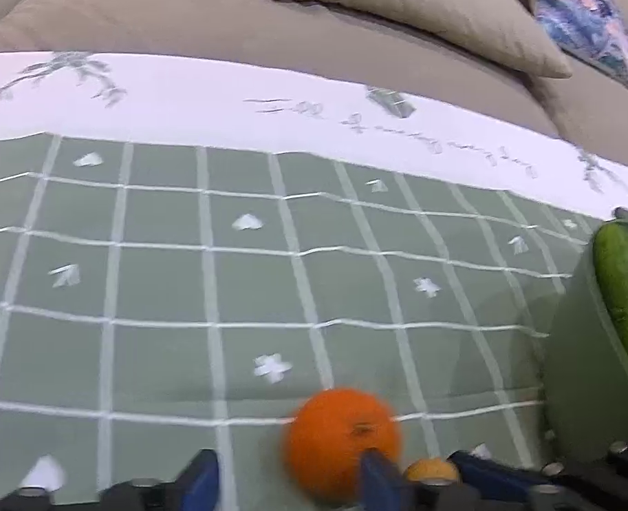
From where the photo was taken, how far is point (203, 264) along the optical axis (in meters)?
0.253

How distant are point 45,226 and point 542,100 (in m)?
0.706

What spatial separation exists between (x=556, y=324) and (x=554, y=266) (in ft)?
0.398

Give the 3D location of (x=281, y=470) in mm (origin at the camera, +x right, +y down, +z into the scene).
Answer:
(-12, 83, 187)

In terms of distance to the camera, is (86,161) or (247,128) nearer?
(86,161)

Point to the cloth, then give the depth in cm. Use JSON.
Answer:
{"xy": [80, 326], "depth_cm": 20.6}

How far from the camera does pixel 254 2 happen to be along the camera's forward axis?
0.561 metres

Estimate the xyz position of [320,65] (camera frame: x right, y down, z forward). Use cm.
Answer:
(0.8, -19.1, 48.9)

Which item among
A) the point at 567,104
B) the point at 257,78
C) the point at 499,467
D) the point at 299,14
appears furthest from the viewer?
the point at 567,104

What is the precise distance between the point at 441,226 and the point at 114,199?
0.205 meters

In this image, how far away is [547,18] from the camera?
2.928 ft

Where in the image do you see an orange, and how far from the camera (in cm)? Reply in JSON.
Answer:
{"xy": [335, 442], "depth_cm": 16.7}

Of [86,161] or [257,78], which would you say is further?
[257,78]

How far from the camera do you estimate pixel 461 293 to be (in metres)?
0.289

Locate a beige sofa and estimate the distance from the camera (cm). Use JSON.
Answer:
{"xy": [164, 2], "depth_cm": 51.5}

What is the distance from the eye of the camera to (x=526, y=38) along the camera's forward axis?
63.3 cm

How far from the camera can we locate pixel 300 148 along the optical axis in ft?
1.175

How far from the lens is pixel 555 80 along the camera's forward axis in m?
0.747

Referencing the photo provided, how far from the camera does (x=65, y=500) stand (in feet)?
0.500

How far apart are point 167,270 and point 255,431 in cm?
9.3
